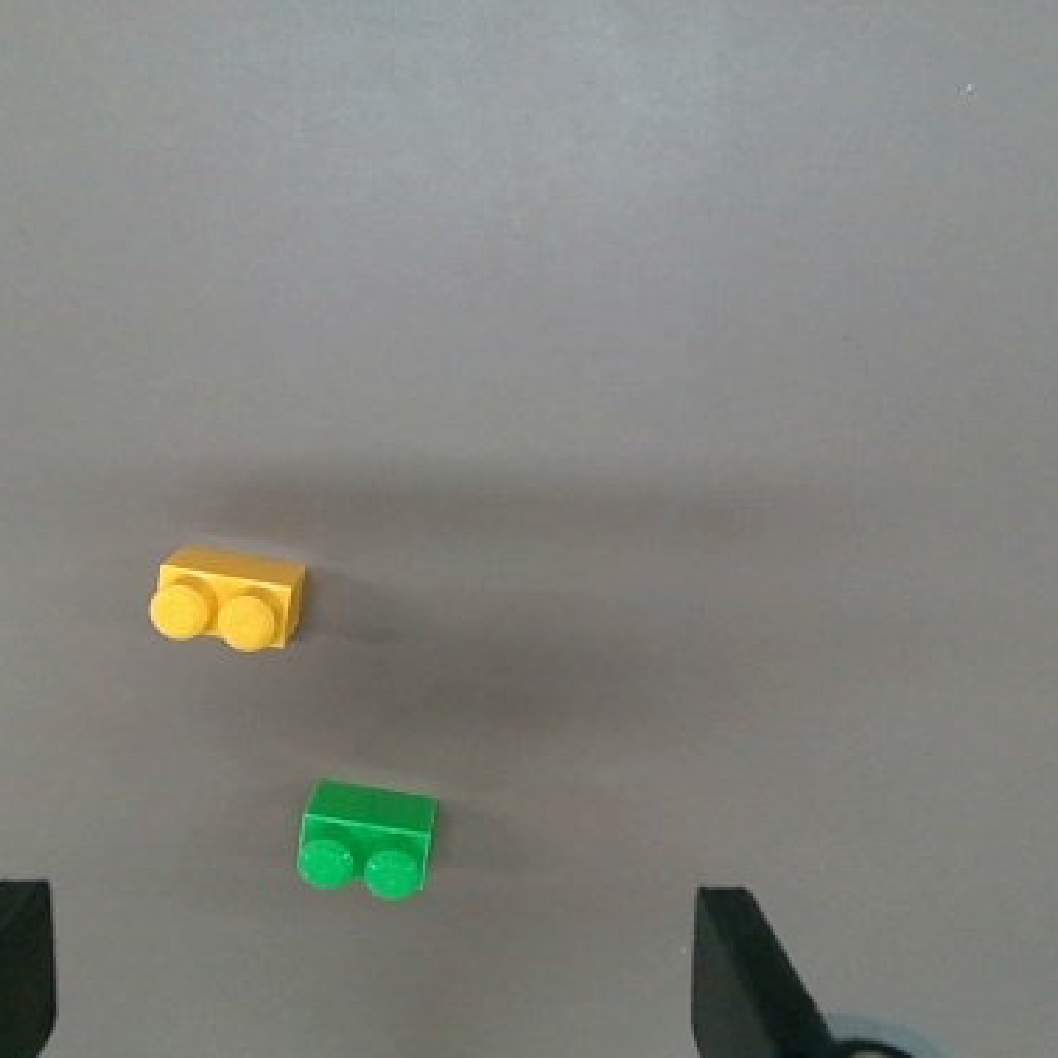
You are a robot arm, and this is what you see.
<question>If a waterline drawn on the image rose steadily from its bottom edge, which of the green brick at column 368, row 835 or the yellow block at column 230, row 597 would it reach last?</question>
<answer>the yellow block</answer>
<question>If every pixel's x were replaced by width minus x, which side would the yellow block at column 230, row 597 land on, right or left?</question>
<answer>right</answer>
<question>In standard image coordinates, where y grows downward, which of the yellow block at column 230, row 597 or the green brick at column 368, row 835 has the smaller y value?</question>
<answer>the yellow block</answer>
<question>Between saying the yellow block at column 230, row 597 is on the photo's right and saying it is on the photo's left, which is accurate, the first or the second?</question>
<answer>the second</answer>
